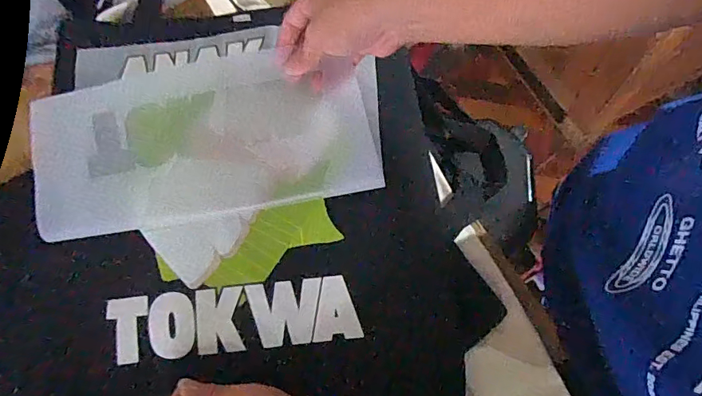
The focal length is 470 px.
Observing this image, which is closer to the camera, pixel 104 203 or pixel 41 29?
pixel 104 203

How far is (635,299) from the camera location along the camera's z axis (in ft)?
0.99

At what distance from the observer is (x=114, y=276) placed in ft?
1.41

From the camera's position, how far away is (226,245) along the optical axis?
442mm

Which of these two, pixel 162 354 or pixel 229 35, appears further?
pixel 229 35

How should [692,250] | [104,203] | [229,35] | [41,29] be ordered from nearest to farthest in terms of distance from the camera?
1. [692,250]
2. [104,203]
3. [229,35]
4. [41,29]

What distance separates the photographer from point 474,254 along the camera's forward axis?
44.5 cm

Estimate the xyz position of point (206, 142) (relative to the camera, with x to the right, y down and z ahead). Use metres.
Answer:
(-0.142, -0.054, 0.458)

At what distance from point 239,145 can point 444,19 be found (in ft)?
0.73

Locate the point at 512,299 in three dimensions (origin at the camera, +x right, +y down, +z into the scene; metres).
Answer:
(0.148, 0.093, 0.430)

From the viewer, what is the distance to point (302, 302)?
434mm

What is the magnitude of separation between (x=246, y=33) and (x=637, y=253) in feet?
1.44

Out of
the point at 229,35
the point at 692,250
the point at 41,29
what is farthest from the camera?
the point at 41,29

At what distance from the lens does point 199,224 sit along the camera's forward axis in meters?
0.45

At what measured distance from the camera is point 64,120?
1.484 ft

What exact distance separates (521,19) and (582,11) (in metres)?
0.04

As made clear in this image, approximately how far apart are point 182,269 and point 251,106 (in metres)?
0.17

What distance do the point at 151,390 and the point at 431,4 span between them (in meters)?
0.40

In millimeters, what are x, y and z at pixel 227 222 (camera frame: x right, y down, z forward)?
(-117, 23, 446)

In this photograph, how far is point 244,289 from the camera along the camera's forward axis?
1.435ft

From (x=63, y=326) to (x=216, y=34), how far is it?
0.34 meters

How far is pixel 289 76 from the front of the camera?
46.5 cm
